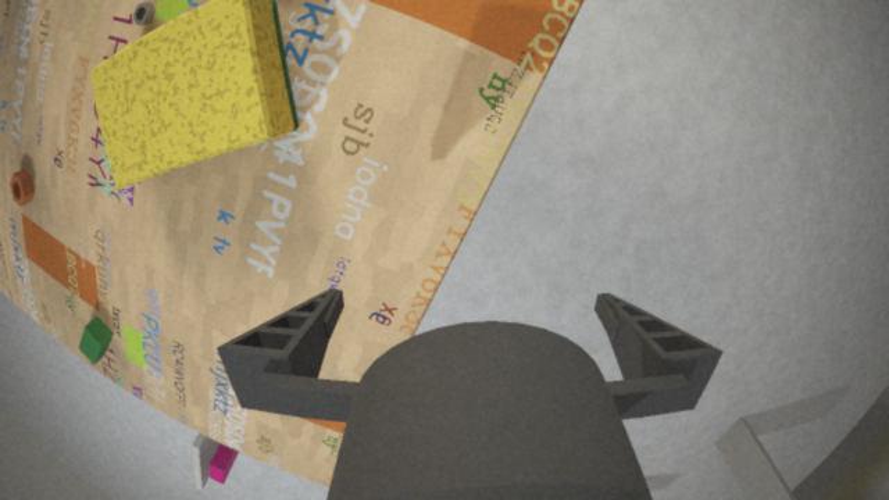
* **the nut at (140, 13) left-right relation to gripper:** Left
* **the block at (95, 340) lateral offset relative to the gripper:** Left: 30.7 cm
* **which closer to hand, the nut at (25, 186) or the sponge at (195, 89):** The sponge
